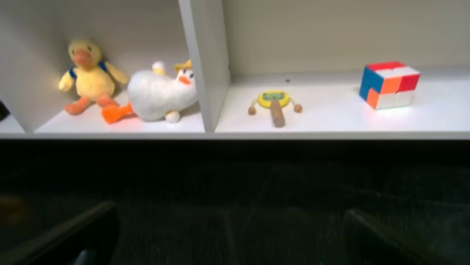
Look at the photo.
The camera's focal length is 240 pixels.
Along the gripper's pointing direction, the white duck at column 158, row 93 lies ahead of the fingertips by 0.258 metres.
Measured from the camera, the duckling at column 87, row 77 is 0.430 metres away.
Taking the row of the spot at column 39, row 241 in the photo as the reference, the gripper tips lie above it.
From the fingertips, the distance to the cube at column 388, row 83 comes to 0.322 metres.
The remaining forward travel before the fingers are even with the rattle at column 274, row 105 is 0.272 metres.
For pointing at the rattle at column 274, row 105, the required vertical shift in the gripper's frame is down.
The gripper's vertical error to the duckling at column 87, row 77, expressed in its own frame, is 0.040 metres down.
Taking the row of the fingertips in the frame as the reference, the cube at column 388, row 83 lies above it.
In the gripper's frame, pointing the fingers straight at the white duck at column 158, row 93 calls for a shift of 0.113 metres left and 0.039 metres down.
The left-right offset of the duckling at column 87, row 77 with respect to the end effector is 0.269 metres left.
